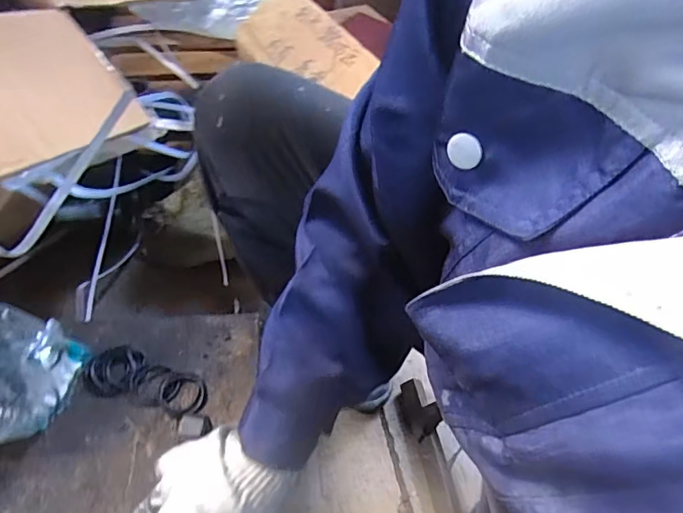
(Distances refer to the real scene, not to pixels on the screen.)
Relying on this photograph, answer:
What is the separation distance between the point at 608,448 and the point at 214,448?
0.306 meters

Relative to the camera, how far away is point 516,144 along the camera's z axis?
0.192m

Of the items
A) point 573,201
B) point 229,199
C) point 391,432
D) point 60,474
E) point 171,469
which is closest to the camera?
point 573,201

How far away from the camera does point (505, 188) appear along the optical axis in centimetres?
20.0

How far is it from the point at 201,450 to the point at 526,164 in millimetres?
340

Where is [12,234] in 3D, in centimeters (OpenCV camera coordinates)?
(-57.8, -3.8, 85.9)

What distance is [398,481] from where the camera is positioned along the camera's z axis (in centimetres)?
68.3

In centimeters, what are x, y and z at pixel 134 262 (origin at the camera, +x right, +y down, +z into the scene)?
(-38.3, 1.1, 90.5)

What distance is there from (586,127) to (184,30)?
4.209ft

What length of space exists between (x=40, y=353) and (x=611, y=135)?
0.574 meters

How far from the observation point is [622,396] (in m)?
0.171

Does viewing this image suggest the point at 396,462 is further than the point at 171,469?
Yes

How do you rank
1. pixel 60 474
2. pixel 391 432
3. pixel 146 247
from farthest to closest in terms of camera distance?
1. pixel 146 247
2. pixel 391 432
3. pixel 60 474

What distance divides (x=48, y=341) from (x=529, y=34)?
579 mm

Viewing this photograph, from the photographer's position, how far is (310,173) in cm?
44.3

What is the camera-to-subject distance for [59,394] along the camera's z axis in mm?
600

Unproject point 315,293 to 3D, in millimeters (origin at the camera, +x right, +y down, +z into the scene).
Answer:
(-19, 27, 354)

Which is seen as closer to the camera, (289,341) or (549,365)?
(549,365)

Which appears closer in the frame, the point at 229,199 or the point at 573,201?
the point at 573,201

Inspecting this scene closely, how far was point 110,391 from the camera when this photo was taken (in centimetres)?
60.7

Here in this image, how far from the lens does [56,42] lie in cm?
62.8

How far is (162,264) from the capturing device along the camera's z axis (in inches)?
35.26

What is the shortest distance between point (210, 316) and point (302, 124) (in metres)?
0.353
